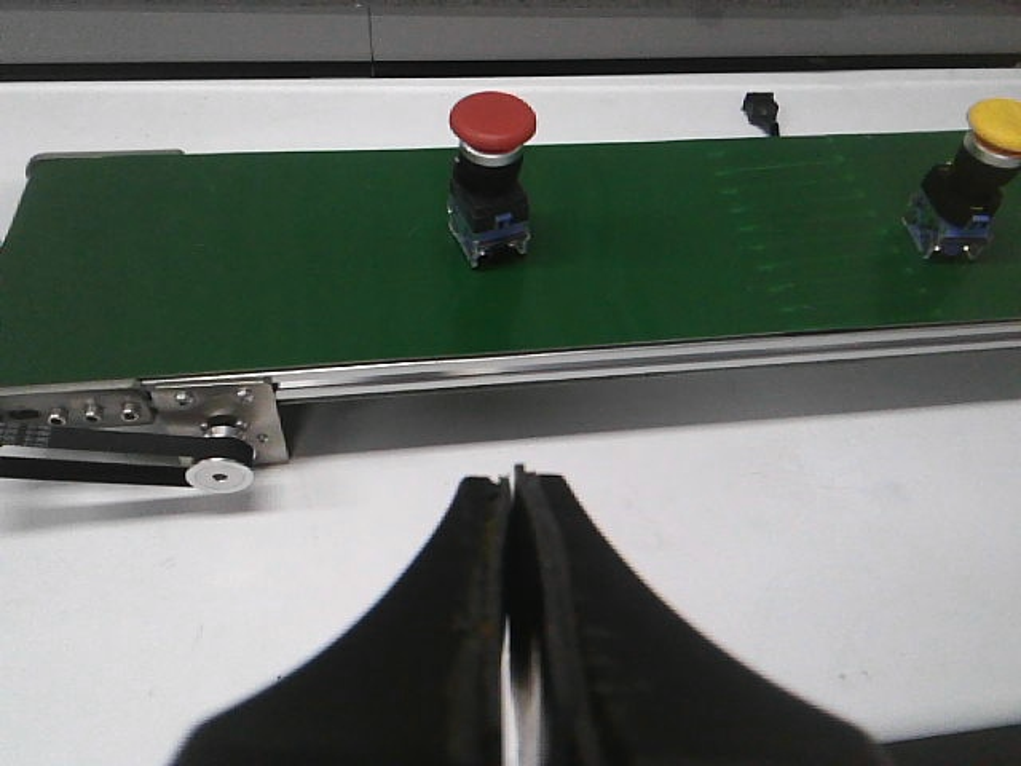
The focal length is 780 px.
object width the red-capped button @ (490, 120)	1.4 inches
the yellow button @ (994, 118) camera distance	13.9 inches
